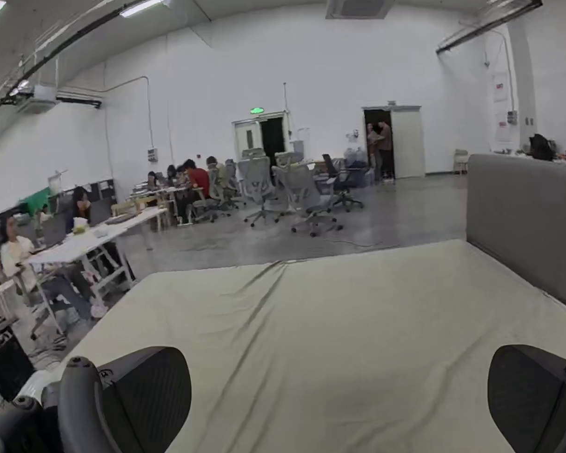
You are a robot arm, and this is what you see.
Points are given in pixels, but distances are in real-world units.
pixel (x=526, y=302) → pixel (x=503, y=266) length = 31.2 centimetres
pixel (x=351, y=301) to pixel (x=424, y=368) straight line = 43.3 centimetres
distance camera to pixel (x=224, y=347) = 85.8 centimetres
